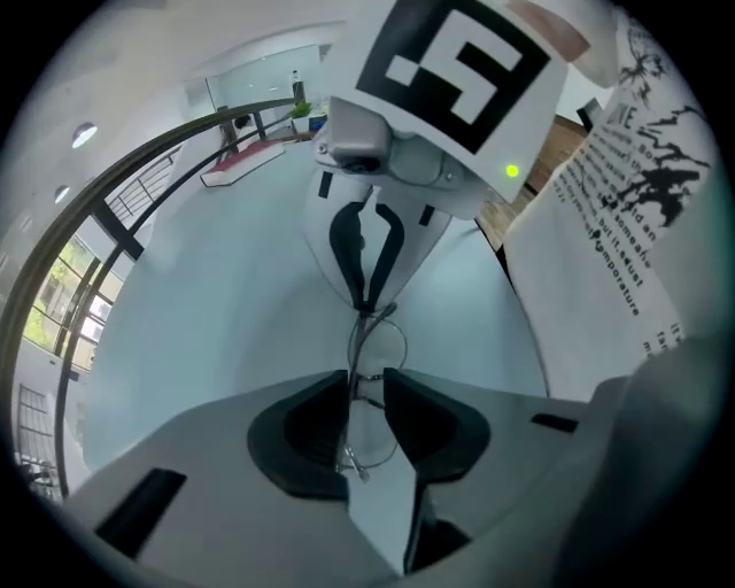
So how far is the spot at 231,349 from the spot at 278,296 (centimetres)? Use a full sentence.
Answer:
A straight line from the spot at 231,349 to the spot at 278,296 would be 8.1 cm long.
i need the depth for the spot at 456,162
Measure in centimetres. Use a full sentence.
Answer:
Looking through the camera, the spot at 456,162 is about 9.2 cm away.
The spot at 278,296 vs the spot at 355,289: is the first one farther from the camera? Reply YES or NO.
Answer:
YES
